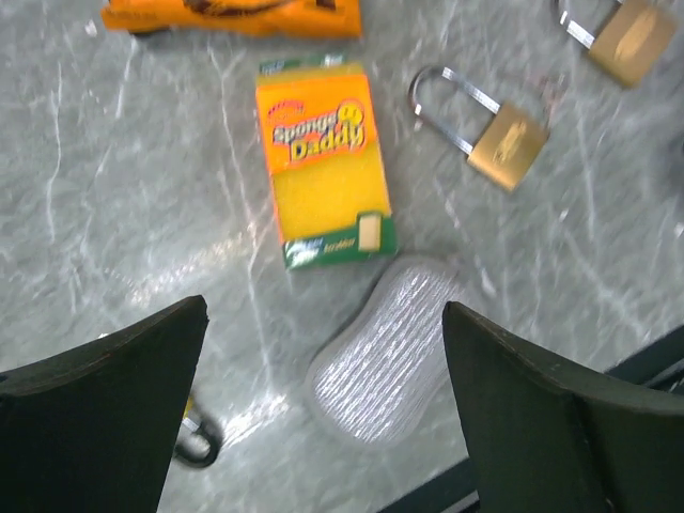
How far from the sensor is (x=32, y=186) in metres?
0.305

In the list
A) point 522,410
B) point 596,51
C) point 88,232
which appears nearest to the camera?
point 522,410

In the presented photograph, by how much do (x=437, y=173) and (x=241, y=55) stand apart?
0.586 feet

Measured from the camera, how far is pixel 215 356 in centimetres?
31.7

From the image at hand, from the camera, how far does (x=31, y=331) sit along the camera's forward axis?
0.304 m

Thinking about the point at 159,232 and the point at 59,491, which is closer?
the point at 59,491

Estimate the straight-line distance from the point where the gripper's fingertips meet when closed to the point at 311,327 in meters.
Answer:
0.179

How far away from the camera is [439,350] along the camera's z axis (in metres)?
0.317

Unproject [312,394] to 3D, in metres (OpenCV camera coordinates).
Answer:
(-0.021, 0.102, 0.314)

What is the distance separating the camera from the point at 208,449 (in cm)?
31.1

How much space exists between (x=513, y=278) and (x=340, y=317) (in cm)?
14.5

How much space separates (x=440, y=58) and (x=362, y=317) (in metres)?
0.217

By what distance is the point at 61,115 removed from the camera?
307 millimetres

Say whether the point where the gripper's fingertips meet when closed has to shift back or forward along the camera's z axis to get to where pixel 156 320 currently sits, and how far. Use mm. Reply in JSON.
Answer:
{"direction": "back", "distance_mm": 32}

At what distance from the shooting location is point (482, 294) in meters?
0.338

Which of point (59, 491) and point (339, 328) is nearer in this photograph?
point (59, 491)

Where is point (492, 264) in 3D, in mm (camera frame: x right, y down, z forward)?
(123, 4, 339)

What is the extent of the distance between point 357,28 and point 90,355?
0.929 ft

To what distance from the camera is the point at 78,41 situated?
308 mm

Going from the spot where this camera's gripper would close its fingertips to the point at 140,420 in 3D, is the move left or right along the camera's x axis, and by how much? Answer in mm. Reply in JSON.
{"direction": "left", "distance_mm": 43}

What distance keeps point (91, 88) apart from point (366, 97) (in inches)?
8.24

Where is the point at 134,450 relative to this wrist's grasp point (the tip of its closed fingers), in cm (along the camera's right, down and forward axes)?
(-4.3, 2.8, -5.1)

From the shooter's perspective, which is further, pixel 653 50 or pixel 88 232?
pixel 653 50

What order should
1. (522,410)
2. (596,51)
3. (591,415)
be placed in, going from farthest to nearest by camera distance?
(596,51) → (522,410) → (591,415)

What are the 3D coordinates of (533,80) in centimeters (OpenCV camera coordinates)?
(16.0, -14.8, 34.3)

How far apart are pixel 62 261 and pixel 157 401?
25.4 cm

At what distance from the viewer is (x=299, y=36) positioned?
32.3 cm
